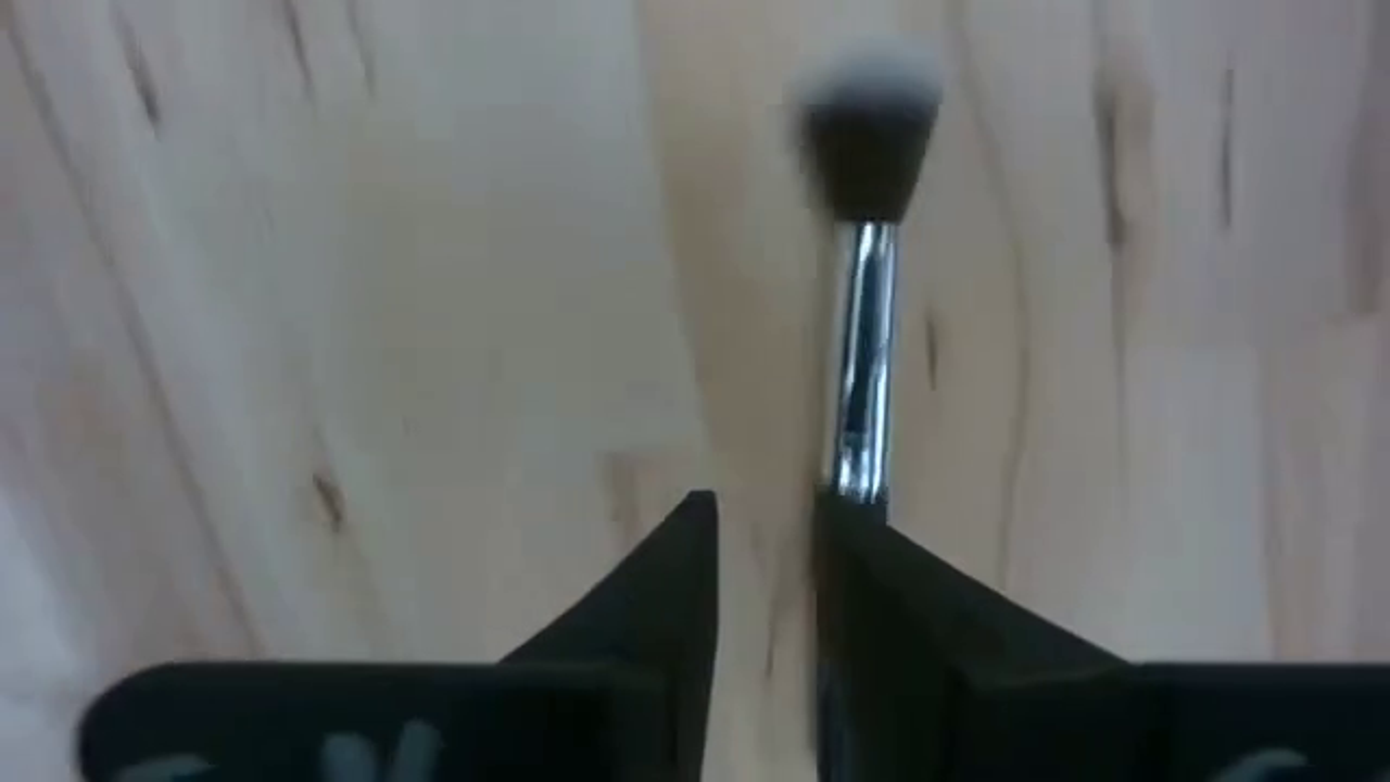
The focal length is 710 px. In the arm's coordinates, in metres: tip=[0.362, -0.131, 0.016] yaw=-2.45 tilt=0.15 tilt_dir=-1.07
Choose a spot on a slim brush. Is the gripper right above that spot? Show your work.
Slim brush: pixel (867, 307)
Where the gripper would land: (749, 466)
Error right in the picture ≈ 0.021 m
Error up in the picture ≈ 0.030 m
Picture right, in the arm's axes = (cos(yaw), sin(yaw)) = (cos(-2.45), sin(-2.45)) = (-0.770, -0.638)
Picture up, in the arm's axes = (-sin(yaw), cos(yaw)) = (0.638, -0.770)
Move = error right * picture right + error up * picture up = 0.021 * (-0.770, -0.638) + 0.030 * (0.638, -0.770) = (0.003, -0.036) m
New position = tip + move = (0.362, -0.131) + (0.003, -0.036) = (0.365, -0.167) m
Length of the move = sqrt(0.003^2 + (-0.036)^2) = 0.036 m
Lined up (within 0.02 m)? 0.036 >= 0.02, so no
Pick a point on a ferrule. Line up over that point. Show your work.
Ferrule: pixel (863, 444)
Where the gripper would land: (749, 466)
Error right in the picture ≈ 0.021 m
Error up in the picture ≈ 0.005 m
Picture right, in the arm's axes = (cos(yaw), sin(yaw)) = (cos(-2.45), sin(-2.45)) = (-0.770, -0.638)
Picture up, in the arm's axes = (-sin(yaw), cos(yaw)) = (0.638, -0.770)
Move = error right * picture right + error up * picture up = 0.021 * (-0.770, -0.638) + 0.005 * (0.638, -0.770) = (-0.013, -0.017) m
New position = tip + move = (0.362, -0.131) + (-0.013, -0.017) = (0.349, -0.148) m
Length of the move = sqrt((-0.013)^2 + (-0.017)^2) = 0.021 m
Lined up already (within 0.02 m)? 0.021 >= 0.02, so no
